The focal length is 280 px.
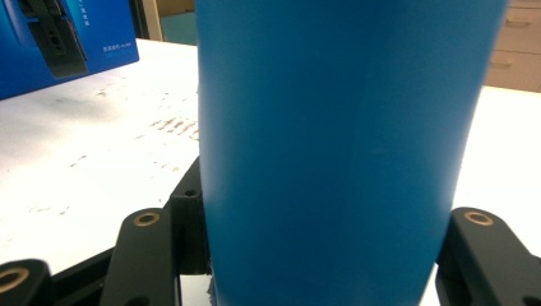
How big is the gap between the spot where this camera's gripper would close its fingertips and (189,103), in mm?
265

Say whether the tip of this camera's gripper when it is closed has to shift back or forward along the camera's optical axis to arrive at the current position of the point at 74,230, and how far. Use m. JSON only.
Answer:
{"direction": "forward", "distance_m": 0.065}

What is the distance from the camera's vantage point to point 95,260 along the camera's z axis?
68 mm

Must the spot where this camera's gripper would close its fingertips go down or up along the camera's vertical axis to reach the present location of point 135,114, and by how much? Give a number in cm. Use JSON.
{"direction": "up", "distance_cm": 5.1}

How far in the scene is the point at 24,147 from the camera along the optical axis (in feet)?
0.84

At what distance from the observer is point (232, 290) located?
0.07 meters

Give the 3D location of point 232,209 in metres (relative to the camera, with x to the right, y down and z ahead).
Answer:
(-0.008, 0.012, 0.058)

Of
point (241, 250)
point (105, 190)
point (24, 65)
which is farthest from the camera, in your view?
point (24, 65)

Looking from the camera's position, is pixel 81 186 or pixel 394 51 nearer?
pixel 394 51

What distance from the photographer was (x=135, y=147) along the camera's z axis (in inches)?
10.22

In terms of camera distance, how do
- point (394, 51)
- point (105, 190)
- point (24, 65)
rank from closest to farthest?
point (394, 51) < point (105, 190) < point (24, 65)

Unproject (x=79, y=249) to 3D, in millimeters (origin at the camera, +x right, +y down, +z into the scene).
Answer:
(-114, 58, 164)

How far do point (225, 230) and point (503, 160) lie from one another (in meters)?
0.30

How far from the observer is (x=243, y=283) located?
0.06m

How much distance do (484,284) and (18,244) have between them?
22.7 cm

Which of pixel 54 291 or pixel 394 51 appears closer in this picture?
pixel 394 51

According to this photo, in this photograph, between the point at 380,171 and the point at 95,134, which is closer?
the point at 380,171

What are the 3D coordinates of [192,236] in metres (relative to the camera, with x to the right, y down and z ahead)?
(-0.022, 0.024, 0.078)

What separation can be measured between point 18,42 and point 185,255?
421 mm

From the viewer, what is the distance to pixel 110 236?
0.17 m

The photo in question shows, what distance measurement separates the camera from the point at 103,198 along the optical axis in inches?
7.94

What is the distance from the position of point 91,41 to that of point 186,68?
14.0 centimetres

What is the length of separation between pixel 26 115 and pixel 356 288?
0.39 metres

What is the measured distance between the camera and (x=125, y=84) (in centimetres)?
39.2

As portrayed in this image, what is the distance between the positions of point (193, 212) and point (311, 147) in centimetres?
4.5

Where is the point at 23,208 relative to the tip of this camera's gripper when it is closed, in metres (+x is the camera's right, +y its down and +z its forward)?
(-0.181, 0.032, 0.080)

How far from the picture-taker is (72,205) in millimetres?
195
